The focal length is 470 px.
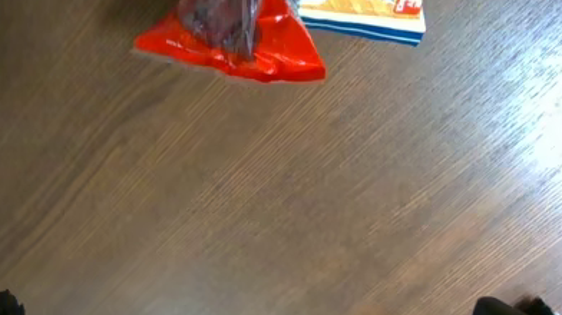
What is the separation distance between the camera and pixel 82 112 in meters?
0.320

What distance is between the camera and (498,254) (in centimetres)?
36.5

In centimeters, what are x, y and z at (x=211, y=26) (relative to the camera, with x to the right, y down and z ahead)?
(-3.6, -6.8, 23.7)

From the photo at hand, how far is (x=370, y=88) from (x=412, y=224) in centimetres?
11.0

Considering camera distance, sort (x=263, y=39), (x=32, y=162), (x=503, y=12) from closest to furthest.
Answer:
(x=263, y=39), (x=503, y=12), (x=32, y=162)

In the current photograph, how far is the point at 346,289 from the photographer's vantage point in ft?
1.232

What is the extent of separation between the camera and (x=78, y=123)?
323 mm

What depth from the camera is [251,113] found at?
322 millimetres

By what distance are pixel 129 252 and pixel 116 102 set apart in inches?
4.82

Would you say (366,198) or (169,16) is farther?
(366,198)

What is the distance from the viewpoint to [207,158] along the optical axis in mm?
334

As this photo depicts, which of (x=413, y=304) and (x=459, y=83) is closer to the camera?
(x=459, y=83)

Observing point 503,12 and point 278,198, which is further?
point 278,198

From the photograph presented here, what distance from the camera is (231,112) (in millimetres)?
321

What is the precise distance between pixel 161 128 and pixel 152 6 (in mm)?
83

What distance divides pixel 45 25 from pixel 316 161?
20.8 cm

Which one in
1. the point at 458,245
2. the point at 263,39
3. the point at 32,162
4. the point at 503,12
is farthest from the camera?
the point at 458,245

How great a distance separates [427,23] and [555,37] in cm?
8.2

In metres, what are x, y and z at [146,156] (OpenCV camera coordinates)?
(-0.098, -0.001, 0.333)

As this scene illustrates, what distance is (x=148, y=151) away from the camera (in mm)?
331

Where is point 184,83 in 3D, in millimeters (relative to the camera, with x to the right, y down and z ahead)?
(-67, -50, 314)

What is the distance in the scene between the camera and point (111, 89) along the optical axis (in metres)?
0.314

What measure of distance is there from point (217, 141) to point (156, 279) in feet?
0.428
